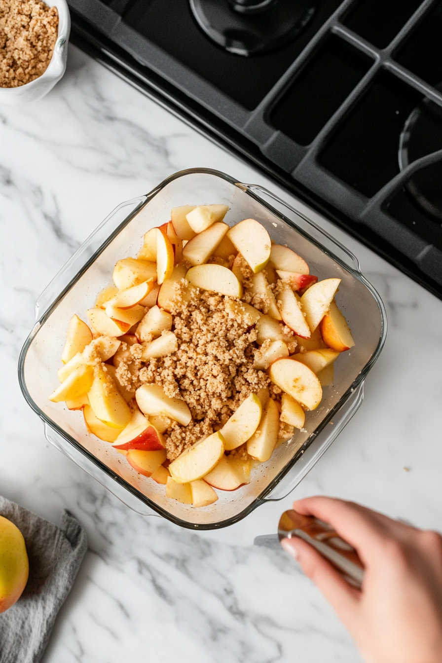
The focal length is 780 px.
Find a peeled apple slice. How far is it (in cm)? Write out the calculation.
Location: (265, 433)
Opposite edges: (257, 460), (274, 400)
Apparent size = √((274 - 257)² + (460 - 400)²) = 62 px
Physical size ≈ 4.9 cm
Depth = focal length × physical size / apparent size = 780 × 4.9 / 62 = 61.6 cm
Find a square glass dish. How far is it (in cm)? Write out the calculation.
Location: (98, 277)
Opposite edges: (29, 404), (368, 285)
Apparent size = √((368 - 29)² + (404 - 285)²) = 359 px
Physical size ≈ 30.9 cm
Depth = focal length × physical size / apparent size = 780 × 30.9 / 359 = 67.1 cm
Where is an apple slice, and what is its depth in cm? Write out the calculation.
Location: (108, 400)
Opposite edges: (95, 366), (121, 427)
Apparent size = √((121 - 95)² + (427 - 366)²) = 66 px
Physical size ≈ 5.3 cm
Depth = focal length × physical size / apparent size = 780 × 5.3 / 66 = 62.6 cm
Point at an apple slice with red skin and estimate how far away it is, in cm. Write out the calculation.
Location: (293, 312)
Opposite edges: (281, 288), (304, 337)
Apparent size = √((304 - 281)² + (337 - 288)²) = 54 px
Physical size ≈ 4.4 cm
Depth = focal length × physical size / apparent size = 780 × 4.4 / 54 = 63.6 cm
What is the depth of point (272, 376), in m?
0.632
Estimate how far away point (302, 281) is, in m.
0.643
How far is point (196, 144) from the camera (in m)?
0.706
